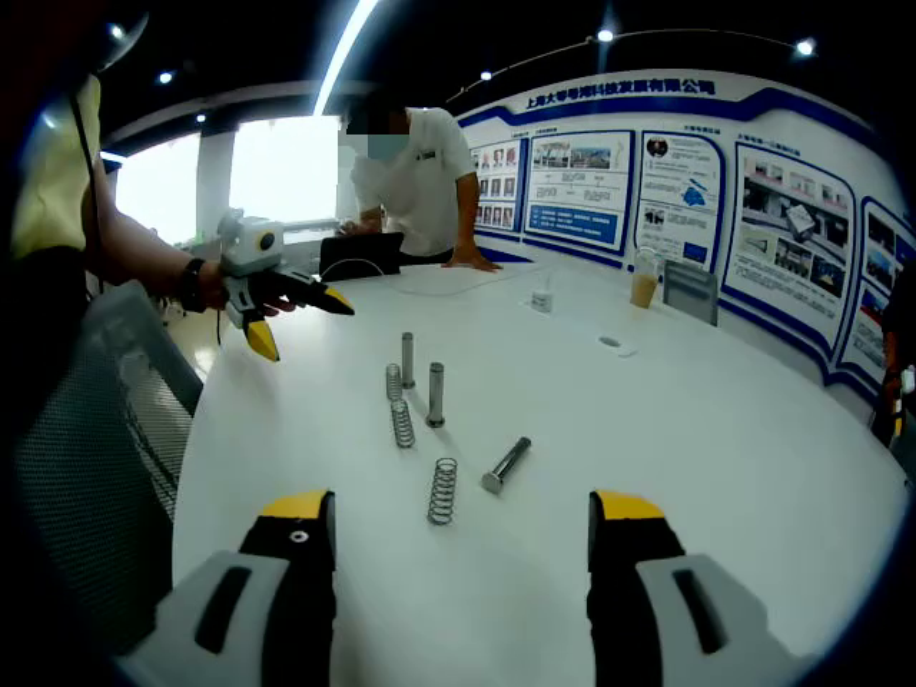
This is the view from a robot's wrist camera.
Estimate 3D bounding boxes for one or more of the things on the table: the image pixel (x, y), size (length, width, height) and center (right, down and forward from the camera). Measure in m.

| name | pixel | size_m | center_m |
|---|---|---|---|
| metal pin | [493, 481] | [0.057, 0.013, 0.016] | [0.038, 0.091, 0.214] |

